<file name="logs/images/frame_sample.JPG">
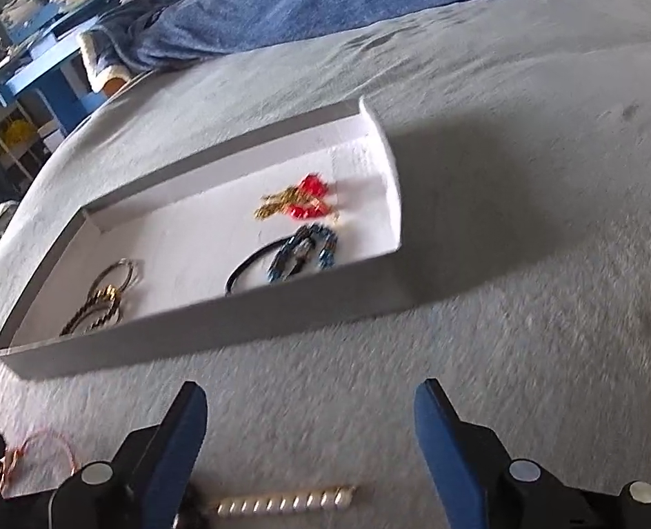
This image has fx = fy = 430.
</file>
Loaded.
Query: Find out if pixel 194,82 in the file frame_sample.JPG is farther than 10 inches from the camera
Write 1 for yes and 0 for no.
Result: 1
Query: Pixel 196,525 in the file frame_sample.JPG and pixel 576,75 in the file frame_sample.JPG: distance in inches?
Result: 17.8 inches.
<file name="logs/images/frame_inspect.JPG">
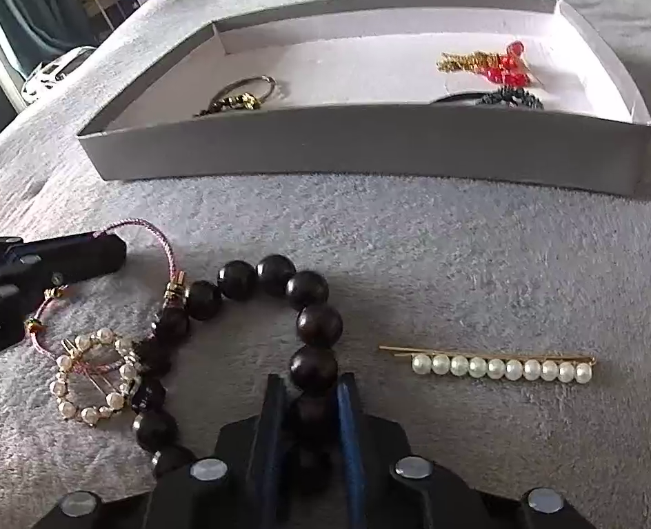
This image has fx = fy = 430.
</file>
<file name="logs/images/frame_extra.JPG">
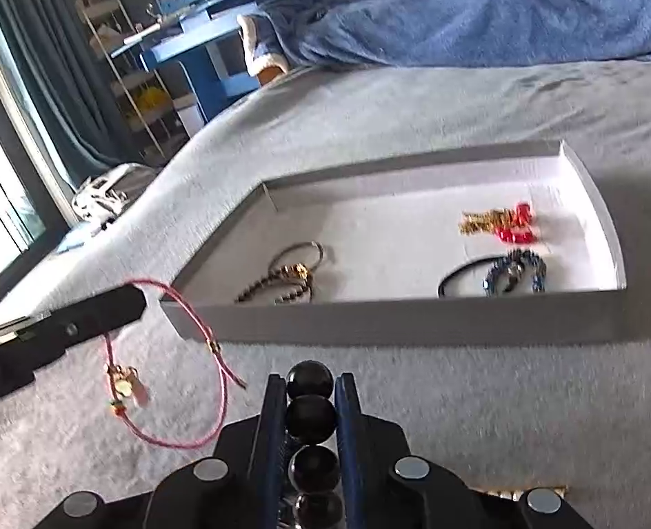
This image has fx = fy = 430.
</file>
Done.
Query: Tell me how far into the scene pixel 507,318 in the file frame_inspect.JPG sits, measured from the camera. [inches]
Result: 5.0 inches.
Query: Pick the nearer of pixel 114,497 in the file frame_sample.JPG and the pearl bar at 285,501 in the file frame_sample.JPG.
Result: Pixel 114,497 in the file frame_sample.JPG.
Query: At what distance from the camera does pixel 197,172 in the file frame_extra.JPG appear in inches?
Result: 24.6 inches.
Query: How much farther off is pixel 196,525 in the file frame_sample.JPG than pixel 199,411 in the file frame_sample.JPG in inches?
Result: 1.3 inches.
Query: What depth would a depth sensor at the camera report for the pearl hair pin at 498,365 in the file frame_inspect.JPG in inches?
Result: 4.4 inches.
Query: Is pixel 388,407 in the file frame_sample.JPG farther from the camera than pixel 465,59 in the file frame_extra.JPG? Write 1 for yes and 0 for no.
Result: 0
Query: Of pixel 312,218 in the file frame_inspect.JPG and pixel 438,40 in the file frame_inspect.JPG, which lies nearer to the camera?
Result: Pixel 312,218 in the file frame_inspect.JPG.
